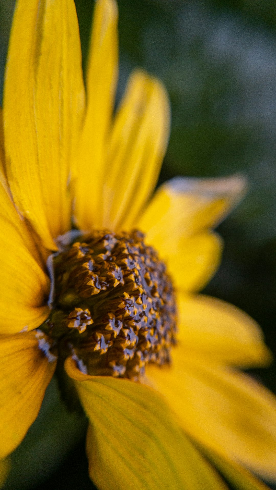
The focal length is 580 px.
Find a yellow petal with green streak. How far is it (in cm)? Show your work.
Position in the image: (135, 151)
Endpoints: (119, 229), (151, 77)
Size in pixels = √((151 - 119)² + (229 - 77)²) = 155 px
Actual size ≈ 1.8 cm
Distance from the camera = focal length · actual size / size in pixels = 580 · 1.8 / 155 = 6.7 cm
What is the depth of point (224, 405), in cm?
6.7
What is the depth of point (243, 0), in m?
0.074
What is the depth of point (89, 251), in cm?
5.6
